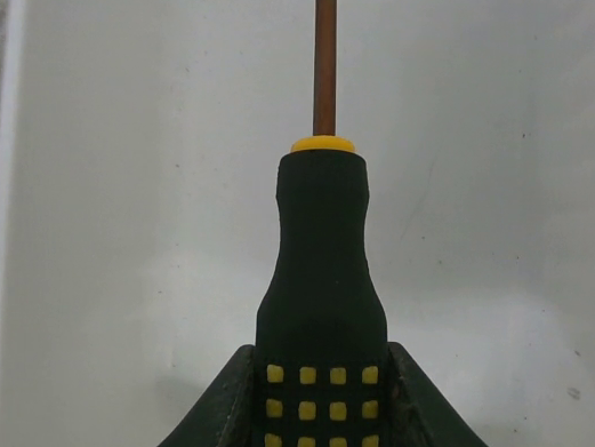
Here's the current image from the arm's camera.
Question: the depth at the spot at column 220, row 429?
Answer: 2.4 inches

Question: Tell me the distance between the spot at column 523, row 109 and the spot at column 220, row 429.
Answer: 5.4 inches

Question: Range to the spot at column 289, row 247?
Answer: 3.4 inches

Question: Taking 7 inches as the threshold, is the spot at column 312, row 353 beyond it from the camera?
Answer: no

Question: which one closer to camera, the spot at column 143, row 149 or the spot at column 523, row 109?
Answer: the spot at column 523, row 109

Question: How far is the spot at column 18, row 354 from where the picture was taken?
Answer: 7.5 inches

